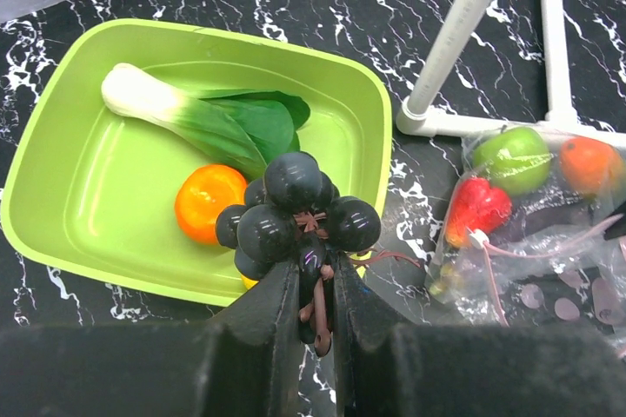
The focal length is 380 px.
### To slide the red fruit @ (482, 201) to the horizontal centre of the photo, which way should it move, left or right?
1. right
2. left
2

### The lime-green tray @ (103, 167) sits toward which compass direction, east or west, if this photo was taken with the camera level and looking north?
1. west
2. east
1

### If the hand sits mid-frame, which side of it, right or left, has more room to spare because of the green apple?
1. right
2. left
2

